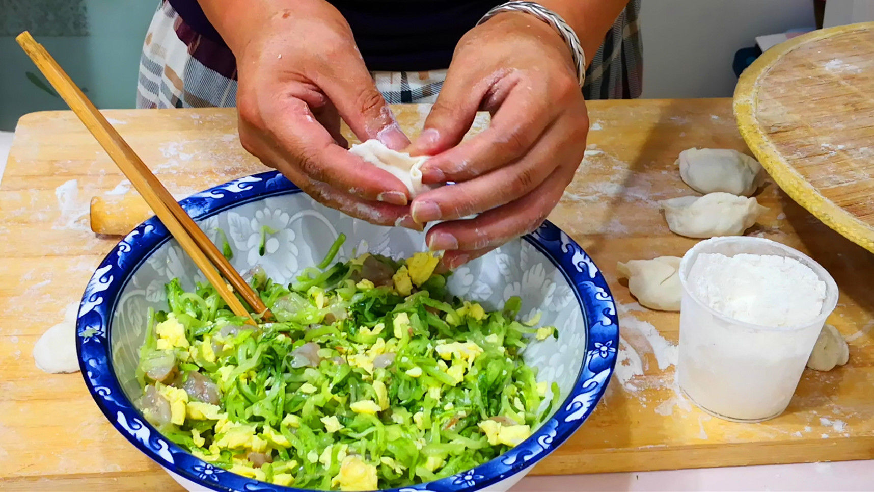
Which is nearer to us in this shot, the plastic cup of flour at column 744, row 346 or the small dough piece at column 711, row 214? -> The plastic cup of flour.
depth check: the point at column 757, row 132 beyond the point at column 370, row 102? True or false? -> True.
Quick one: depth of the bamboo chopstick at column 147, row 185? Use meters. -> Approximately 0.561 m.
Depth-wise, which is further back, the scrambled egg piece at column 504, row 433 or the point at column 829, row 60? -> The point at column 829, row 60.
